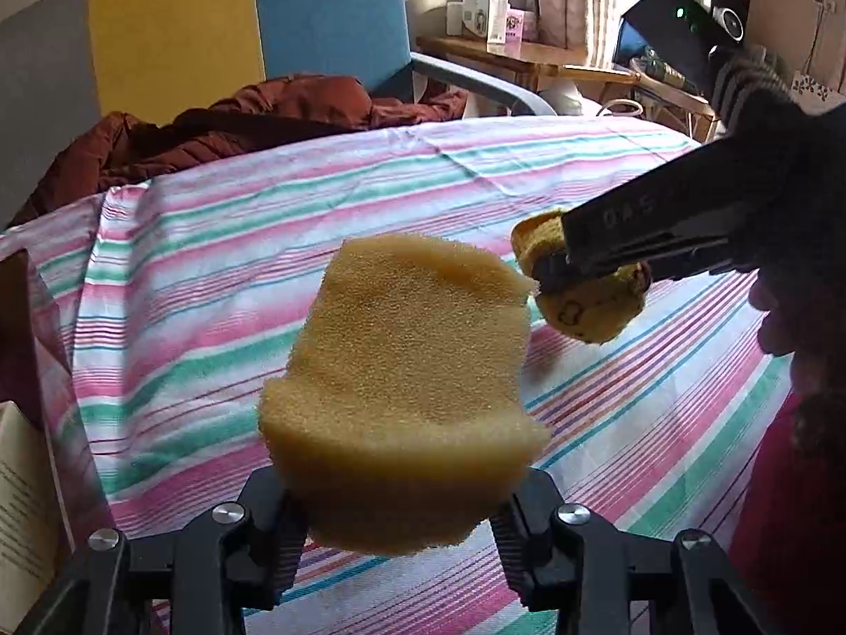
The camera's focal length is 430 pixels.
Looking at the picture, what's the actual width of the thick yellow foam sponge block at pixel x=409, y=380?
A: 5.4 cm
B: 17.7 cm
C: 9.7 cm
A
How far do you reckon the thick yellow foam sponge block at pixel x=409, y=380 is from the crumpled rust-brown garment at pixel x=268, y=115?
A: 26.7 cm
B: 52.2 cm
B
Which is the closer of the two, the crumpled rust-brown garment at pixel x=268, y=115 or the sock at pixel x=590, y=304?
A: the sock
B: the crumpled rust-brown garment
A
